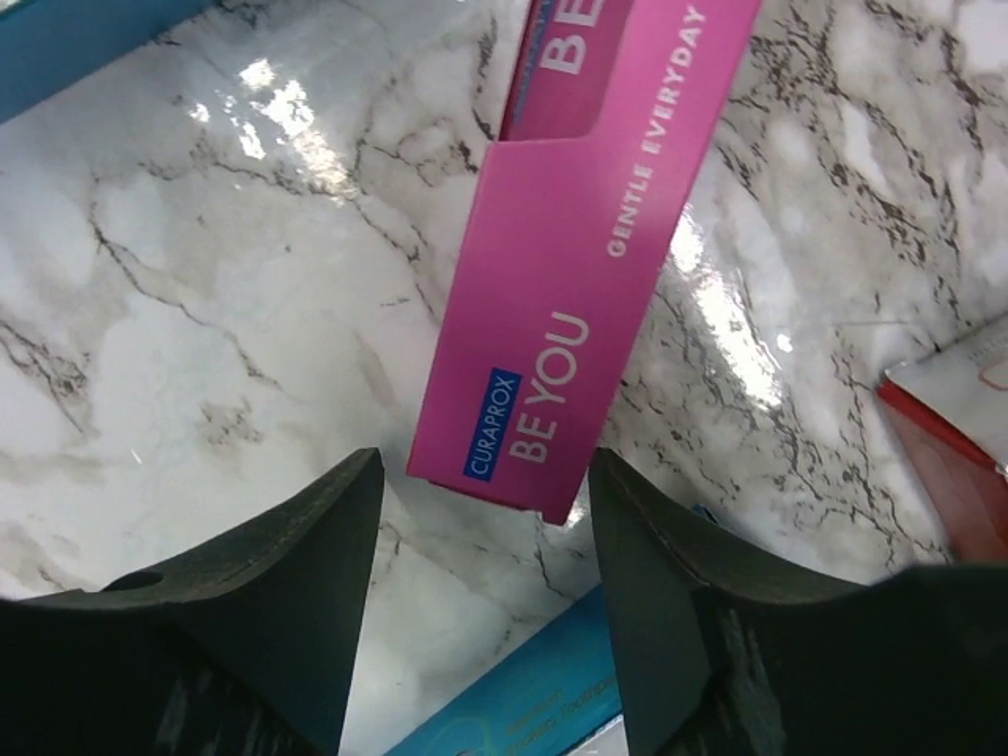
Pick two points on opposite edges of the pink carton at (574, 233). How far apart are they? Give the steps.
Real size ≈ 3.2 cm
Edges: (476, 199), (660, 264)
Size in pixels = sqrt((660 - 476)^2 + (264 - 199)^2) = 195 px
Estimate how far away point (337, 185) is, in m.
0.132
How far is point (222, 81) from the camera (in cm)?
12.5
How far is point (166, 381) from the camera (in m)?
0.152
